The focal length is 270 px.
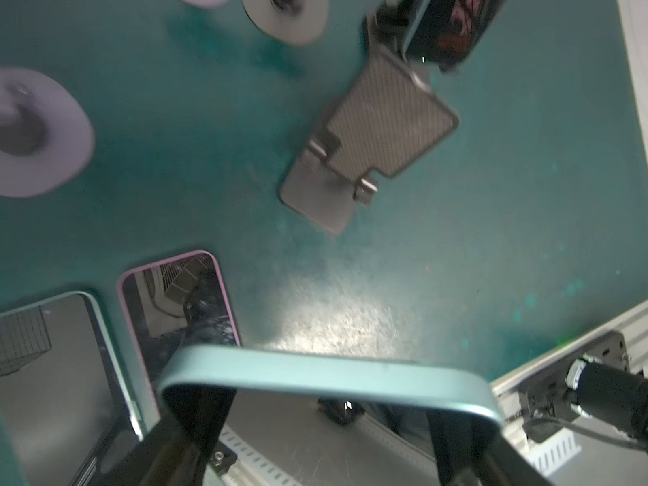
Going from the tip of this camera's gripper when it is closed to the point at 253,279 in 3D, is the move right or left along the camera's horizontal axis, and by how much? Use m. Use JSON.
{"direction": "left", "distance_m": 0.060}

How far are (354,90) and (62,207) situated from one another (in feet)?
0.741

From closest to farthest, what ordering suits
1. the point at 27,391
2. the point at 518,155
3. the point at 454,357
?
the point at 27,391, the point at 454,357, the point at 518,155

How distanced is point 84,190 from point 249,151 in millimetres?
129

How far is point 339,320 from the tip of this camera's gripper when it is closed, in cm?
17.5

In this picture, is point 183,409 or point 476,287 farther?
point 476,287

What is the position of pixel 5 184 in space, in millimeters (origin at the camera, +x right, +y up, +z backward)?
(-226, 39, -184)

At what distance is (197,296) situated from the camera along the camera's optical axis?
223 mm

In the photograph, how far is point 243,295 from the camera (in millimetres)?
239

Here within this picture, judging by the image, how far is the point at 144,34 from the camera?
21.4 cm

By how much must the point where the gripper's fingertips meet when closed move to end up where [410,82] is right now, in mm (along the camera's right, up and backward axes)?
(53, 134, -59)

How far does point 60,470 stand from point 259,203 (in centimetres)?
23.2

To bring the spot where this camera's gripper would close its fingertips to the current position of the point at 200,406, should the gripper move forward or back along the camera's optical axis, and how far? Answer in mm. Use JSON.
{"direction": "back", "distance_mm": 21}

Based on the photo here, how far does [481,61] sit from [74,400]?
1.669ft

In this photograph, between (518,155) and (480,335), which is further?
(518,155)

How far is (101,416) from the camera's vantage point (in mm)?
202

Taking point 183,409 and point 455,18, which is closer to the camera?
point 183,409

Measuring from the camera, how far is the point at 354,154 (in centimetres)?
20.7

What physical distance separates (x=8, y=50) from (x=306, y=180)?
9.28 inches

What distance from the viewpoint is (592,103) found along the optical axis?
15.74 inches

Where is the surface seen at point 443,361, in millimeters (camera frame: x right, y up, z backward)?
(132, -122, -311)

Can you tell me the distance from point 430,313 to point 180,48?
339mm

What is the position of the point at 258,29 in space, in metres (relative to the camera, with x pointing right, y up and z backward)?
(-0.061, 0.186, -0.244)

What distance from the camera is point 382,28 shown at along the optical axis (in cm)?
27.6

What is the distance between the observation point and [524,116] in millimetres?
355

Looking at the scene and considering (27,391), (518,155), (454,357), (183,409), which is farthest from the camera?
(518,155)

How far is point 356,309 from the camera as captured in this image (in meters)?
0.275
